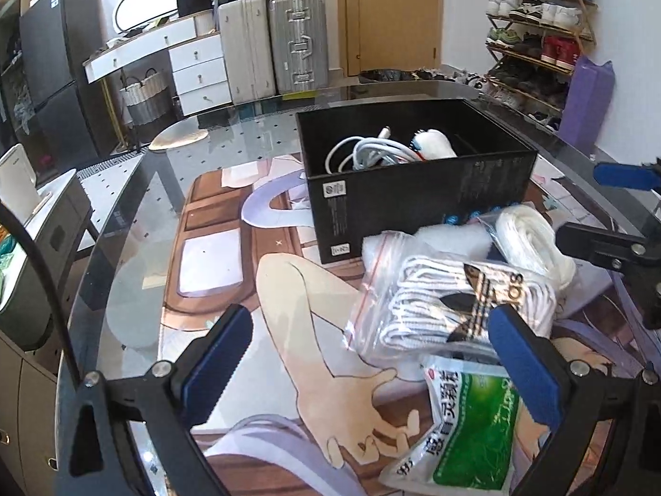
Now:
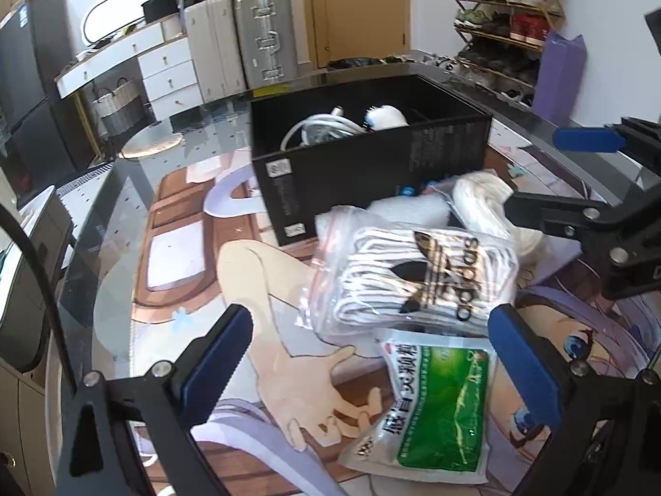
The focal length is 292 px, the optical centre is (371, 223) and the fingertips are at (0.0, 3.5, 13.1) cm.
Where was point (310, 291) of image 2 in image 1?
[357, 314]
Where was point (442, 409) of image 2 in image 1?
[477, 433]
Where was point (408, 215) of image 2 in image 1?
[454, 245]
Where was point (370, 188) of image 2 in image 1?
[418, 215]
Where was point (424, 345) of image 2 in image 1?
[465, 372]
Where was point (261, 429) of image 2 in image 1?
[298, 445]
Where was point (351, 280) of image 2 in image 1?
[400, 307]
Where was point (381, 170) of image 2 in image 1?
[430, 198]
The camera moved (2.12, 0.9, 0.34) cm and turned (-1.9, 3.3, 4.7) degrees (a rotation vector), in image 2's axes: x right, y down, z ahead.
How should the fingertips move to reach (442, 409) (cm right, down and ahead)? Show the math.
Match in image 1: (477, 433)
Lens distortion: too large to triangulate
Estimated depth ≈ 11.1 cm
Right of the camera ≈ 3.3 cm
Down from the camera ≈ 8.5 cm
From the fingertips = (right, down, depth) − fingertips = (3.3, 8.5, 11.1) − (0.0, 3.5, 13.1) = (3.3, 5.0, -2.0) cm
Is that point where the fingertips would close? no
